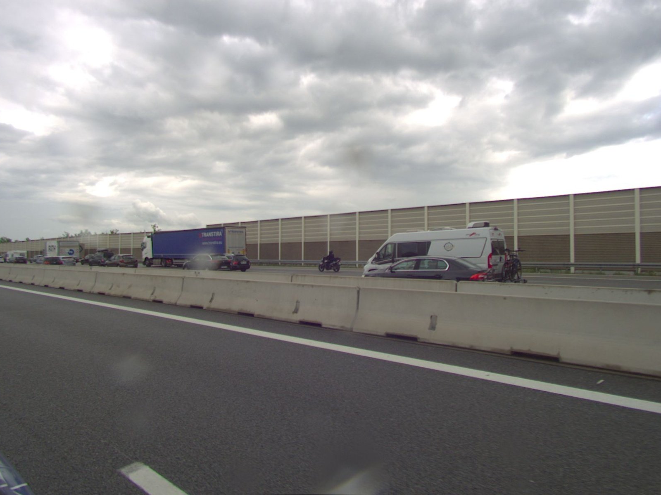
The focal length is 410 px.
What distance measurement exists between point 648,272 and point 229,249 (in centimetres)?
3218

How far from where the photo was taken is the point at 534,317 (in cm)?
578

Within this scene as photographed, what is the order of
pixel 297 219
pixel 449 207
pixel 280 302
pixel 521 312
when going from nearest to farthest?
pixel 521 312 → pixel 280 302 → pixel 449 207 → pixel 297 219

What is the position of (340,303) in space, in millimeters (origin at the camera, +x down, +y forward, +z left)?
(1045, 7878, -185)

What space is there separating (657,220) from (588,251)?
174 inches

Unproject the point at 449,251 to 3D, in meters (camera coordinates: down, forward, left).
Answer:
(0.15, 17.29, -4.91)

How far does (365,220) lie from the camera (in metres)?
44.3

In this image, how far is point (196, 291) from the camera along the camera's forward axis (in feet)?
35.7

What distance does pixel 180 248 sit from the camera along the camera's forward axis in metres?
43.1

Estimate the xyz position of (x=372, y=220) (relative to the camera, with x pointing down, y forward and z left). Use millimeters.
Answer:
(-2731, 43731, -4407)

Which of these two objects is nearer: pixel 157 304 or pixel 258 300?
pixel 258 300

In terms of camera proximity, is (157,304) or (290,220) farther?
(290,220)

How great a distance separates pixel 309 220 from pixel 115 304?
37.7m

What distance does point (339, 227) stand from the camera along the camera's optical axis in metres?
46.5

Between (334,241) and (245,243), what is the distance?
11.4 m

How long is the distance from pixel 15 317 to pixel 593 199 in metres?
35.3

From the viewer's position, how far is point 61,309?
10.9m

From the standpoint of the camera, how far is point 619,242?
30.3 m

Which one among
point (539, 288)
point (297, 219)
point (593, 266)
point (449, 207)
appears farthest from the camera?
point (297, 219)

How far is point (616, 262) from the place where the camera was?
30406 mm

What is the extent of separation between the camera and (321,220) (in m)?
48.2

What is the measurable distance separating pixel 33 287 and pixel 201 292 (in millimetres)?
13749

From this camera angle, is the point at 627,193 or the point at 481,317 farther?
the point at 627,193
